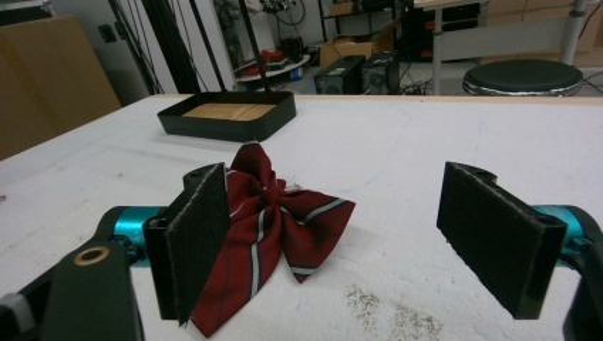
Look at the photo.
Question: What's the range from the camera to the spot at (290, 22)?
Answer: ~342.4 cm

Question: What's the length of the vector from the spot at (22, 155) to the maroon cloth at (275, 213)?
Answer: ~54.4 cm

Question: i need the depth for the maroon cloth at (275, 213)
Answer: ~21.7 cm

